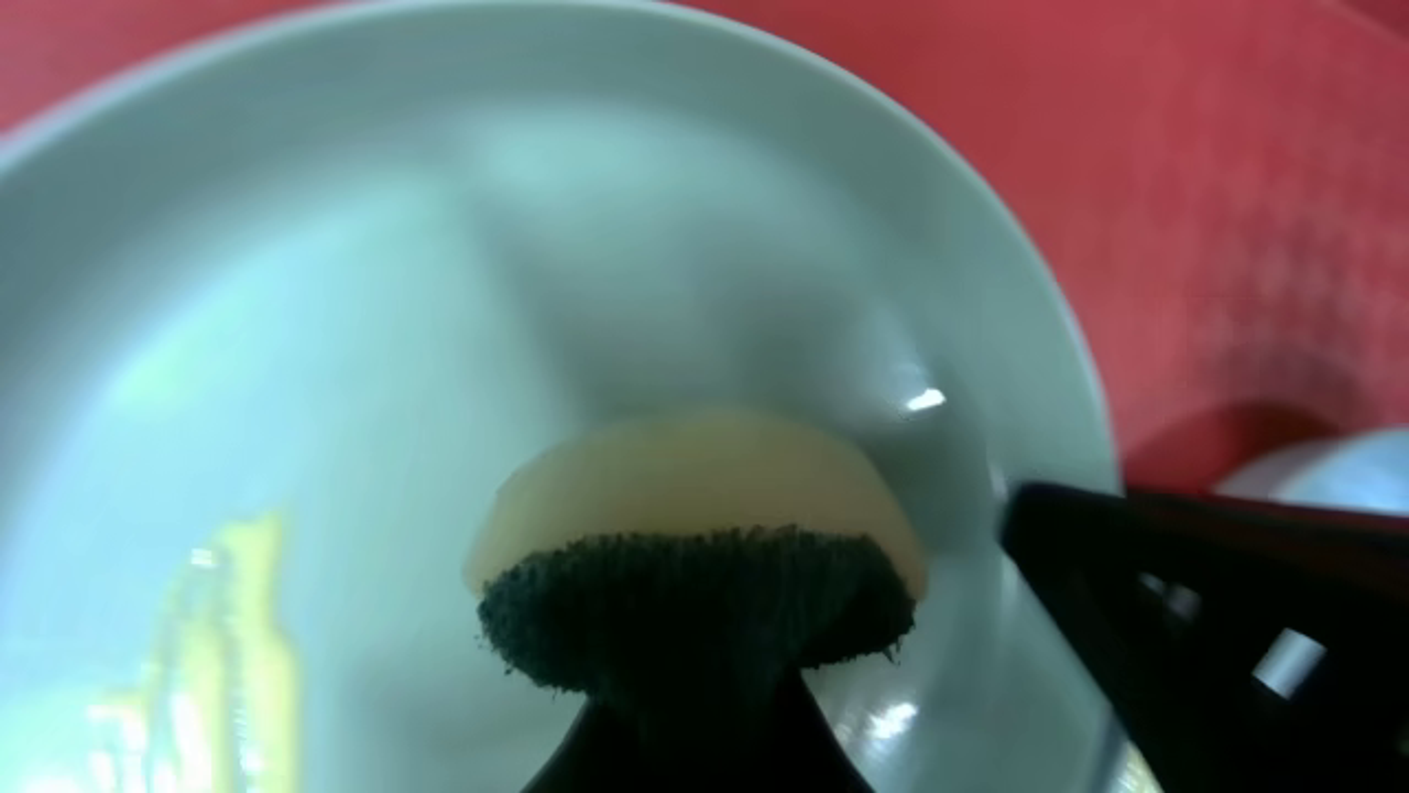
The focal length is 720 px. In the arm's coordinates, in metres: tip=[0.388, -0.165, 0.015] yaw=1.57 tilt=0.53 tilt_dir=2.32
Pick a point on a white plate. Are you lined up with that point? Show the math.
White plate: pixel (419, 234)
Where the gripper would land: (640, 589)
Error right in the image ≈ -0.033 m
Error up in the image ≈ 0.056 m
Image right, in the arm's axes = (cos(yaw), sin(yaw)) = (cos(1.57), sin(1.57)) = (0.001, 1.000)
Image up, in the arm's axes = (-sin(yaw), cos(yaw)) = (-1.000, 0.001)
Move = error right × image right + error up × image up = -0.033 × (0.001, 1.000) + 0.056 × (-1.000, 0.001) = (-0.056, -0.033) m
Target = tip + move = (0.388, -0.165) + (-0.056, -0.033) = (0.332, -0.198) m
Distance to move = √((-0.056)² + (-0.033)²) = 0.065 m
Lined up (within 0.02 m)? 0.065 ≥ 0.02, so no
